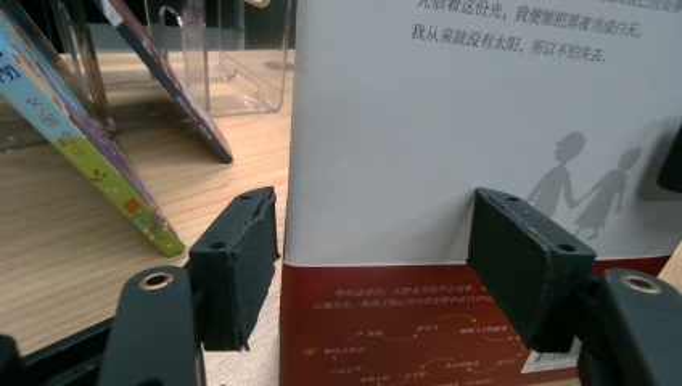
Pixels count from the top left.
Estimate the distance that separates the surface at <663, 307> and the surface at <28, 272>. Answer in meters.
The distance is about 0.230 meters.

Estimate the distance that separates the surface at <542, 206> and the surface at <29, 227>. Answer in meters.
The distance is about 0.244 meters.

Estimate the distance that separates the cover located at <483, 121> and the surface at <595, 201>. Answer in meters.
The distance is about 0.051 meters.

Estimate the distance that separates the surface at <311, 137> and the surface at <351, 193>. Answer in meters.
The distance is about 0.017 meters.

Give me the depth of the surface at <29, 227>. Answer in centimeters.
Looks like 18.9 centimeters.

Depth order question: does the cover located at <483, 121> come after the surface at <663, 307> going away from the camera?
Yes

